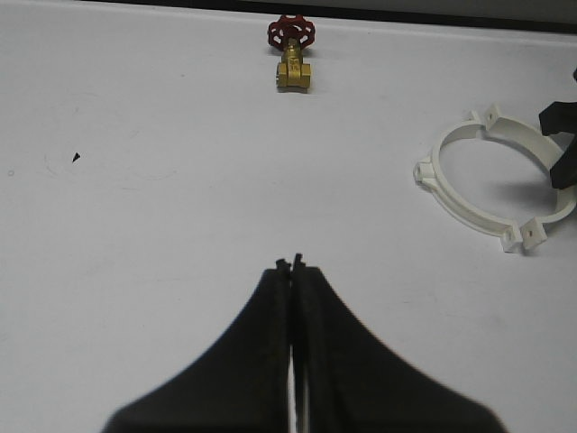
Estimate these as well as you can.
* **the point at (380, 234) distance from viewpoint:** 38.1 cm
* **further back: the point at (249, 81) or the point at (112, 220):** The point at (249, 81)
* **estimated depth of the point at (23, 245):** 34.1 cm
* **how much farther the point at (326, 152) is than the point at (440, 282):** 6.5 cm
* **3D distance between the point at (380, 234) and the point at (326, 152):** 9.7 cm
* **sensor-to-point at (201, 60) distance:** 47.9 cm
* **Distance (the point at (201, 60), the point at (23, 245)):** 25.4 cm
